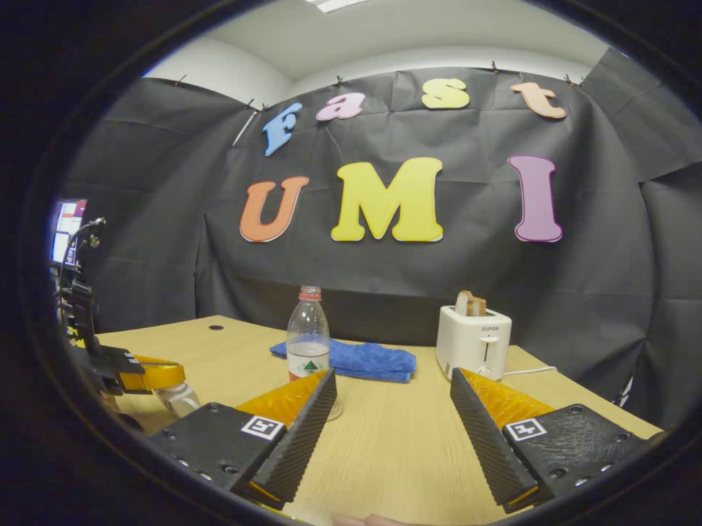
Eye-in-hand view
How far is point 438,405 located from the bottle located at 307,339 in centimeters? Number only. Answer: 26.2
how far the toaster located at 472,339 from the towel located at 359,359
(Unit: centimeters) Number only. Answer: 26.2
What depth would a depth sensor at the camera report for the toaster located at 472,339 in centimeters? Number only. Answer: 37.1
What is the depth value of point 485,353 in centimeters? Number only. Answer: 35.8
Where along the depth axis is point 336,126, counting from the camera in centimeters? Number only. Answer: 87.3
